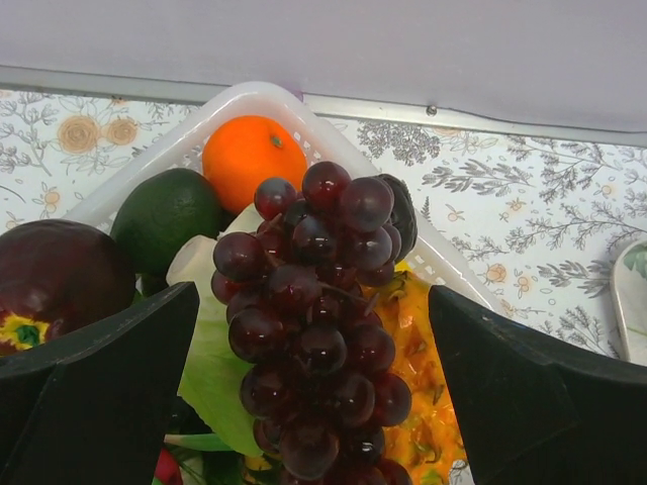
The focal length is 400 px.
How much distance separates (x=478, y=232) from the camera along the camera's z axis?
0.374m

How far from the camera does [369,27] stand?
31.6 centimetres

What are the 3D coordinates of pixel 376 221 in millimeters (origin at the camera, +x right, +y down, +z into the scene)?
(23, -9, 148)

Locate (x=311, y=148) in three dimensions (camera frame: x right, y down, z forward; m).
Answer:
(-0.003, -0.070, 0.284)

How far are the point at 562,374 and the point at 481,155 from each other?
0.358 metres

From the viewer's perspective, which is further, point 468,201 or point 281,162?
point 468,201

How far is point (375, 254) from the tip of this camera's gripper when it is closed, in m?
0.031

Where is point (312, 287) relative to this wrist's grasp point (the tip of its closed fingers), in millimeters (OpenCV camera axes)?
(0, -3, -1)

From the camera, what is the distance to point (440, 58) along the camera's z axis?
0.342m

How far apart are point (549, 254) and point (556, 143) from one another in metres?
0.114

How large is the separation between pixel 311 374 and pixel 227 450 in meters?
0.102

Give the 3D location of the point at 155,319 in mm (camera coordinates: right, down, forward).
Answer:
(-45, 21, 112)

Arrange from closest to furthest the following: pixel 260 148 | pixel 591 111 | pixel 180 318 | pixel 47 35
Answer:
pixel 180 318 → pixel 260 148 → pixel 47 35 → pixel 591 111

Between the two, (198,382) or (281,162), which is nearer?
(198,382)

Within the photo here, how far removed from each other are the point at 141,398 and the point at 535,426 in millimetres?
93

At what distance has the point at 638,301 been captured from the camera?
362mm

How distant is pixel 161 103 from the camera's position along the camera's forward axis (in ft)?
1.265

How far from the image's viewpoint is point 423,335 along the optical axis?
178 mm

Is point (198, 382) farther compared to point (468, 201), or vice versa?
point (468, 201)

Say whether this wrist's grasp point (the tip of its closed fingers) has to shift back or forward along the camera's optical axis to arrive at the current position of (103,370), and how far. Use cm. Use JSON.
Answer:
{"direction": "back", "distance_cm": 6.4}

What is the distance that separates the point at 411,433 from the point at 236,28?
32.5 cm

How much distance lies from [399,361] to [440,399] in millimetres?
25

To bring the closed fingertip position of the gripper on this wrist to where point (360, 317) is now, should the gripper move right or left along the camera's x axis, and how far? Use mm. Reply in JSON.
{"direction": "right", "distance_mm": 20}

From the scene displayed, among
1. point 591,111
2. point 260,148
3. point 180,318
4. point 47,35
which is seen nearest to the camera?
point 180,318

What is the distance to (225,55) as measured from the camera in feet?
1.191

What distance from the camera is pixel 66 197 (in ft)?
1.197

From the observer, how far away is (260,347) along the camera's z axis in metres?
0.137
